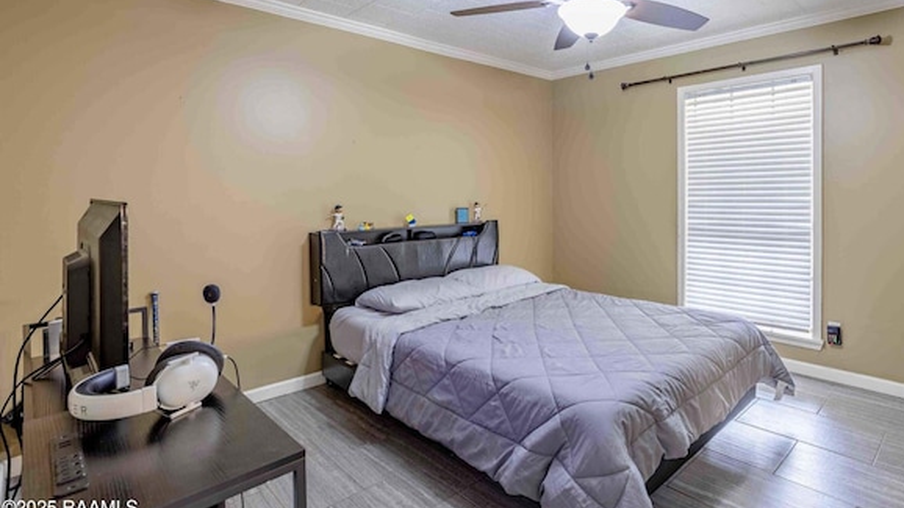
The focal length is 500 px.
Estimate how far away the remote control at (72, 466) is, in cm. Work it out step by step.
Edges: (61, 437), (71, 495)
True span across the view ~ 12.9 cm
Apparent span = sqrt((71 - 61)**2 + (495 - 437)**2) = 59 px
Distance = focal length * true span / apparent span = 500 * 12.9 / 59 = 109.3 cm
